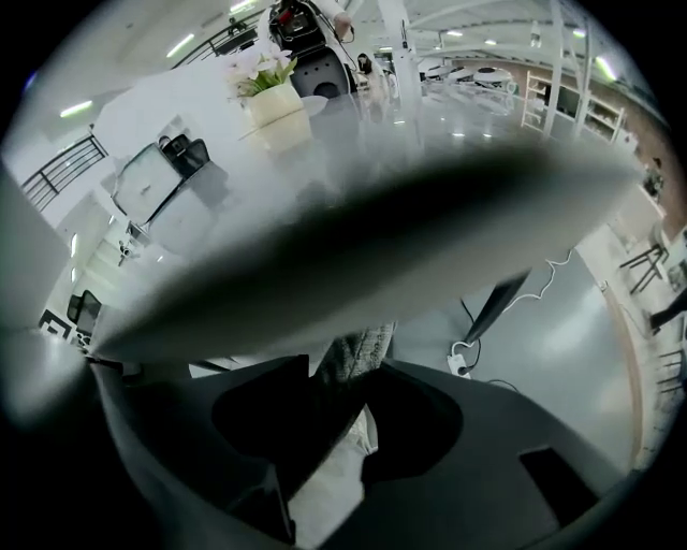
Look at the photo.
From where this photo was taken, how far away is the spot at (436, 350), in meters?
Roughly 0.58 m from the viewpoint.
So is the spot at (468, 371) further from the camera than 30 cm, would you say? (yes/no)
yes
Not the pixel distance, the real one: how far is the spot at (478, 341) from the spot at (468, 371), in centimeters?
Looks like 14 cm.
